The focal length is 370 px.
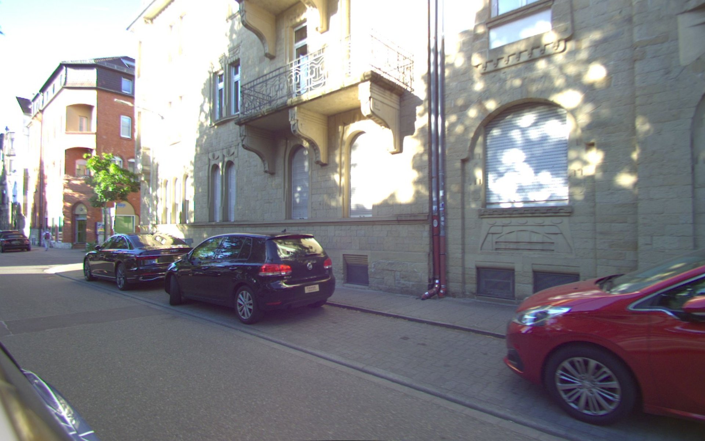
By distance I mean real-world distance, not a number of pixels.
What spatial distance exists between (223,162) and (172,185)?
5136mm

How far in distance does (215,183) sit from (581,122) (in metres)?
11.8

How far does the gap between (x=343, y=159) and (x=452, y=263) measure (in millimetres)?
3722

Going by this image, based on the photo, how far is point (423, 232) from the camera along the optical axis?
768cm

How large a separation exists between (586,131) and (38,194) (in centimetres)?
4564

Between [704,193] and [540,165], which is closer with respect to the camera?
[704,193]

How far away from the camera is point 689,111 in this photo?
5048 millimetres

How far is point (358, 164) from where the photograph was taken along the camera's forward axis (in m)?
9.21

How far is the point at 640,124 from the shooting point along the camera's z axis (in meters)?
5.43

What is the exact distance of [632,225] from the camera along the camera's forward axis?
566 cm

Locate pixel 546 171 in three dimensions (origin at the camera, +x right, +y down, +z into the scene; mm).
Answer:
(3659, -850, 6725)

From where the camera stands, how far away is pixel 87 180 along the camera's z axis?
30.2 m

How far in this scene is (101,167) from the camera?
26.5 m

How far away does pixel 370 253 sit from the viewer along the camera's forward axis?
8552 mm

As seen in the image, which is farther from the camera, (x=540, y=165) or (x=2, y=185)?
(x=2, y=185)

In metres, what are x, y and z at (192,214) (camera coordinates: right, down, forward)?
(-6.38, -0.17, 15.16)

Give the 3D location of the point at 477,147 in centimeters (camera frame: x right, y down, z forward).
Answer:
(264, -142, 745)

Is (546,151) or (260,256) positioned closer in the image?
(260,256)

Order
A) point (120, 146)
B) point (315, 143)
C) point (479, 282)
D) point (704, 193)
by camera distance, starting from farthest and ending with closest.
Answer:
point (120, 146), point (315, 143), point (479, 282), point (704, 193)

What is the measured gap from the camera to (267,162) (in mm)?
10923

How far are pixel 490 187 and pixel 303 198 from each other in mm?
5223

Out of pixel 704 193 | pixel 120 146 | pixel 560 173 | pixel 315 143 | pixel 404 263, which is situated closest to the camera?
pixel 704 193

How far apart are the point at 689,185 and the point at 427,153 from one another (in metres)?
4.10
